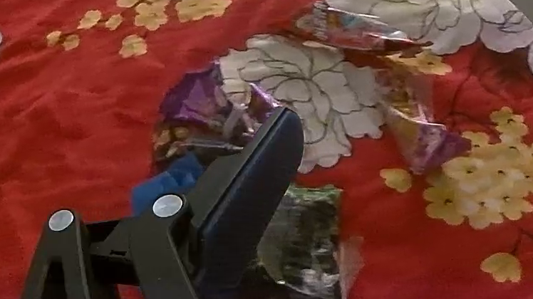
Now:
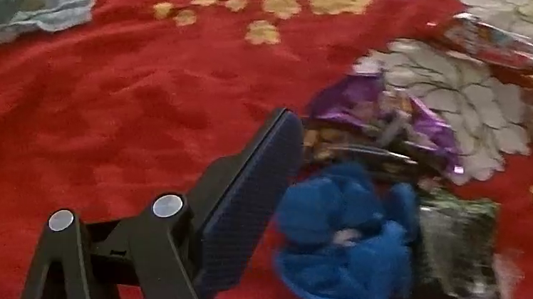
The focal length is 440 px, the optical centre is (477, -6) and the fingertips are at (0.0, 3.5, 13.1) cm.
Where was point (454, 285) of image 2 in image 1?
[286, 273]
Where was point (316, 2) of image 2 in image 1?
[182, 10]
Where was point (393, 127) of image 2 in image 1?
[232, 120]
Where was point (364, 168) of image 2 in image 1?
[202, 161]
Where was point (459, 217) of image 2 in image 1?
[293, 205]
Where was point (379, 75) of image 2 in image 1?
[212, 71]
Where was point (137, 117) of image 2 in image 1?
[32, 136]
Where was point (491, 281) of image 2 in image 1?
[331, 270]
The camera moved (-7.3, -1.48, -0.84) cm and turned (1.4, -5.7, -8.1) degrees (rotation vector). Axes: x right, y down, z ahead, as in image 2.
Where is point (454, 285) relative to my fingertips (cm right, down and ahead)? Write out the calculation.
In image 1: (286, 273)
Lens distortion: too large to triangulate
Depth by eye ≈ 15.8 cm
Right of the camera ≈ -1.0 cm
Down from the camera ≈ 12.5 cm
From the fingertips = (right, down, depth) - fingertips = (-1.0, 12.5, 15.8) - (0.0, 3.5, 13.1) = (-1.0, 9.0, 2.7) cm
Between the fingers? no
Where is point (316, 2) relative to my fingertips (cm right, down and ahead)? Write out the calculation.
In image 1: (182, 10)
Lens distortion: too large to triangulate
Depth by eye ≈ 29.2 cm
Right of the camera ≈ -11.2 cm
Down from the camera ≈ 0.6 cm
From the fingertips = (right, down, depth) - fingertips = (-11.2, 0.6, 29.2) - (0.0, 3.5, 13.1) = (-11.2, -2.9, 16.1) cm
Between the fingers? no
